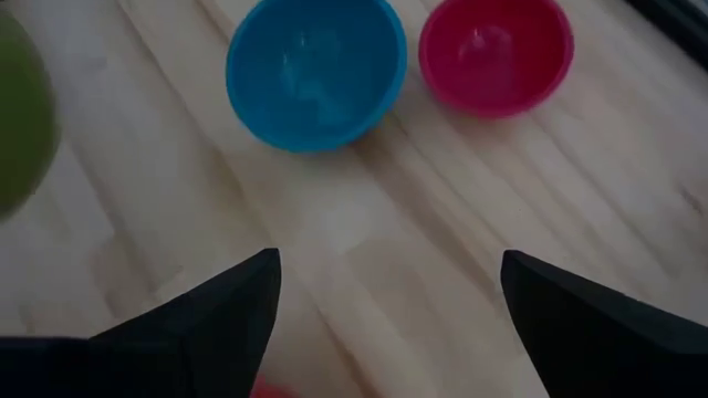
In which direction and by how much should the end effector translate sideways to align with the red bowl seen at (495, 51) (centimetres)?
10.9 centimetres right.
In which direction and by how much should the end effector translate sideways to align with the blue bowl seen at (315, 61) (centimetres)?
5.2 centimetres left.
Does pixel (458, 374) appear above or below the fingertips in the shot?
Below.
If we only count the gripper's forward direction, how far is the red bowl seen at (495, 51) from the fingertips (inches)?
9.6 inches.
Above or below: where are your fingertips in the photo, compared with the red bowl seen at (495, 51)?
Below.
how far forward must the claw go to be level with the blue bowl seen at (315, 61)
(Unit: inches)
11.0 inches.
